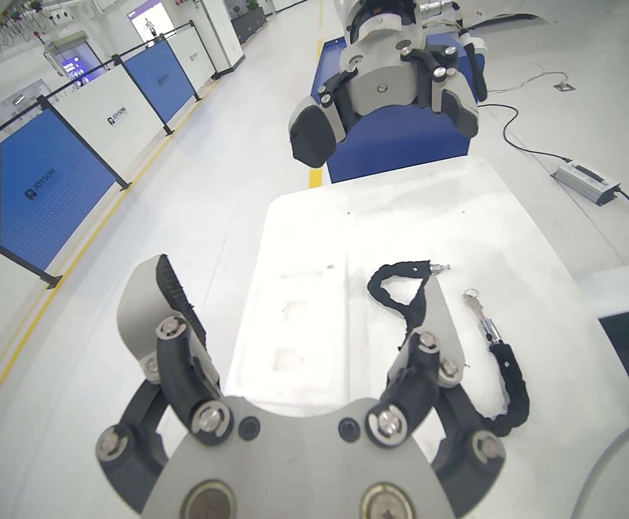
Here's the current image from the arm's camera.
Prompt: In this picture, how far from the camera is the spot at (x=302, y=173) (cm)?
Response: 187.1 cm, roughly.

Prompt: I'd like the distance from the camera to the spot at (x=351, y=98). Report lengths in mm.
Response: The camera is 207 mm from the spot at (x=351, y=98).

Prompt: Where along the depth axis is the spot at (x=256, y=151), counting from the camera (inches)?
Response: Roughly 93.6 in from the viewpoint.

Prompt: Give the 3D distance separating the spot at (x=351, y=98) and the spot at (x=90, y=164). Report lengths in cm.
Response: I'd say 354.8 cm.

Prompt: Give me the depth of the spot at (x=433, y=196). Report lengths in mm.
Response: About 556 mm.

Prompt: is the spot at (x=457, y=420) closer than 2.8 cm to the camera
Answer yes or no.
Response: No.

